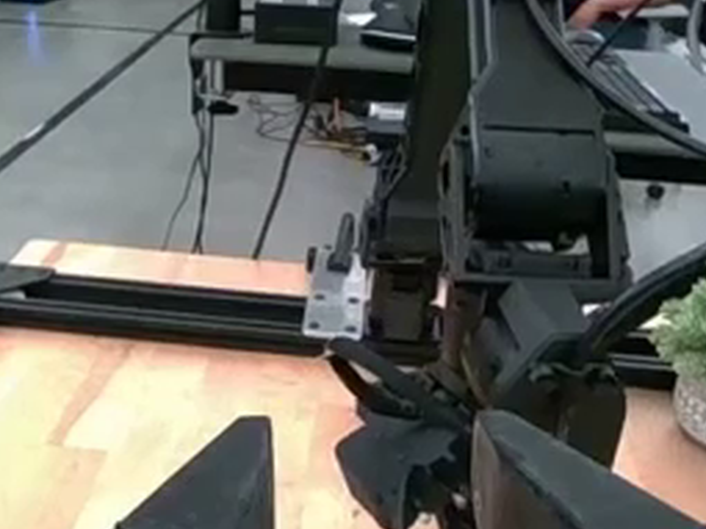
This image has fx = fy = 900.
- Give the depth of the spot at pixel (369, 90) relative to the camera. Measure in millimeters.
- 1169mm.
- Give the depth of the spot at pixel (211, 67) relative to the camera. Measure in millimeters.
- 1186mm.
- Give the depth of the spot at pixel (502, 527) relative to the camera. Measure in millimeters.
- 95mm.
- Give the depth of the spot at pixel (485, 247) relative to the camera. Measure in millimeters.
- 414mm.
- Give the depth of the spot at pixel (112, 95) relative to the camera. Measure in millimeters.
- 4322mm.
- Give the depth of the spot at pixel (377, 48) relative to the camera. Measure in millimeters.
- 1173mm.
